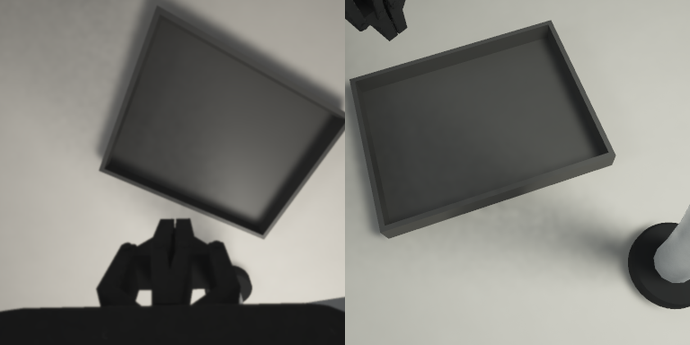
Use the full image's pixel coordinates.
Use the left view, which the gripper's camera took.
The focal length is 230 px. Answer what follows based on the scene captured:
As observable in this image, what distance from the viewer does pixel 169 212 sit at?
1.278ft

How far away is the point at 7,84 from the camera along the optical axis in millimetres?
332

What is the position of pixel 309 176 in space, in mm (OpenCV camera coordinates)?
(199, 6, 321)

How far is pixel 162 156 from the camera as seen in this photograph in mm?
352

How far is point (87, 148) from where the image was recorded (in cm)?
35.8

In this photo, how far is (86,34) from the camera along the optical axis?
0.994 ft

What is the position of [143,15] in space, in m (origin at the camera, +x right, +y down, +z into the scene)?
(-0.034, -0.191, 0.290)

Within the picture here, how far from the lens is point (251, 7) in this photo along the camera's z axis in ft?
0.91

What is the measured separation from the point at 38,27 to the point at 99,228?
29.9 centimetres

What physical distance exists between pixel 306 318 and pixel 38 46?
38.2 centimetres

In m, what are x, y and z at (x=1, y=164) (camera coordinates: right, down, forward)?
(-0.261, -0.012, 0.377)

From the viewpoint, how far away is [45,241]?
1.402 ft

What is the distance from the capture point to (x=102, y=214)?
39.9 cm

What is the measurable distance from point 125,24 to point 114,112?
0.11 metres

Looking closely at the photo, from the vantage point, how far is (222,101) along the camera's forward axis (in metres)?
0.32

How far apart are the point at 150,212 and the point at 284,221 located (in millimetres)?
231
